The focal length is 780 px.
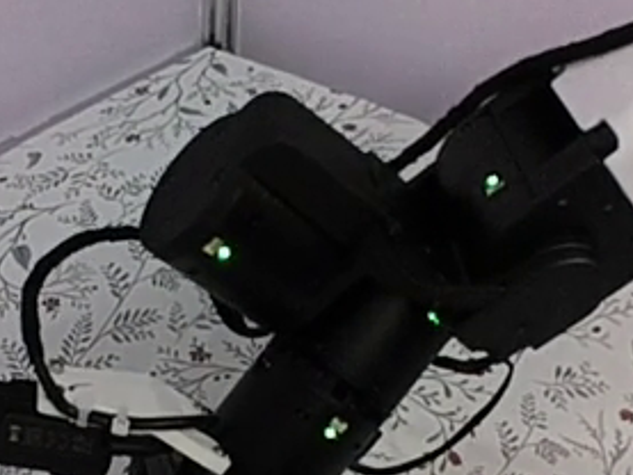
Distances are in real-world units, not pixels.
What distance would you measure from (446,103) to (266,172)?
58.1cm

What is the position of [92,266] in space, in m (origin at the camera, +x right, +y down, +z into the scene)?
(-0.161, 0.020, 0.546)

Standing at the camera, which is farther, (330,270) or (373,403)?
(373,403)

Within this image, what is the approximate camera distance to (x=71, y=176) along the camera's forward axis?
0.634 metres

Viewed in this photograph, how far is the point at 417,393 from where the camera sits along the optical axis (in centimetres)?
47.6

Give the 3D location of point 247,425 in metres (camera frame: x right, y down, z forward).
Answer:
(-0.026, 0.071, 0.287)

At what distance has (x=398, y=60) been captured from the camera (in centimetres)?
79.7

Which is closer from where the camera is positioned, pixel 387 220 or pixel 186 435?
pixel 387 220

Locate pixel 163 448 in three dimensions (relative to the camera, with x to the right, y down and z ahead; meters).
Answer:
(-0.058, 0.080, 0.285)

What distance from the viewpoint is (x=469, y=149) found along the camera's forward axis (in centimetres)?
27.3

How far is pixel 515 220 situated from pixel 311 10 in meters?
0.630

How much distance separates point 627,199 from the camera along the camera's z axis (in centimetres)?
24.3

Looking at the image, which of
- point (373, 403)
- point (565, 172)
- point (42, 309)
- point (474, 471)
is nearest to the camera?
point (565, 172)

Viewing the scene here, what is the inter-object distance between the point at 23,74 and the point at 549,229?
0.573 meters

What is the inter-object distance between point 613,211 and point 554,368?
281 millimetres

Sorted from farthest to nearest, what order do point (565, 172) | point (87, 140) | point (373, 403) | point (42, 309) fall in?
point (87, 140)
point (42, 309)
point (373, 403)
point (565, 172)

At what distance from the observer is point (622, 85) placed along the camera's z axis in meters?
0.243

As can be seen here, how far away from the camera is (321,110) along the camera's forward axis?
2.454 ft

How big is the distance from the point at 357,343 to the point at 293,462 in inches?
2.04

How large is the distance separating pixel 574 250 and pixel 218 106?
54.5 cm

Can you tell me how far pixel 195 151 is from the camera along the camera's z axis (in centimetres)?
27.2

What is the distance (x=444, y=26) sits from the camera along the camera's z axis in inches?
29.53

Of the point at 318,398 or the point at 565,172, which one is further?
the point at 318,398
